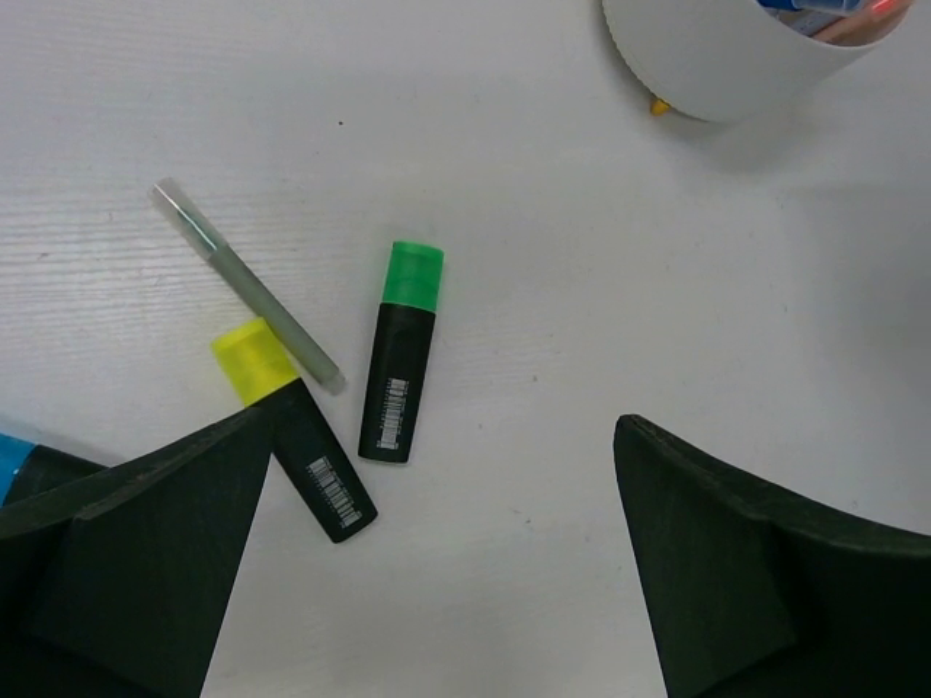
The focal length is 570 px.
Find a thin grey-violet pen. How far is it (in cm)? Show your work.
Location: (179, 210)
Edge pixels: (157, 185), (341, 389)
Size in pixels = √((341 − 157)² + (389 − 185)²) = 275 px
Actual size ≈ 12.3 cm
Depth = focal length × actual size ÷ size in pixels = 570 × 12.3 ÷ 275 = 25.5 cm
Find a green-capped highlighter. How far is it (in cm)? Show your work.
Location: (415, 268)
Edge pixels: (382, 461), (419, 245)
Size in pixels = √((419 − 382)² + (461 − 245)²) = 219 px
Actual size ≈ 10.3 cm
Depth = focal length × actual size ÷ size in pixels = 570 × 10.3 ÷ 219 = 26.8 cm
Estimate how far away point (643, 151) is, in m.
0.340
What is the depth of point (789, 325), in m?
0.357
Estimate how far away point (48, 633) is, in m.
0.071
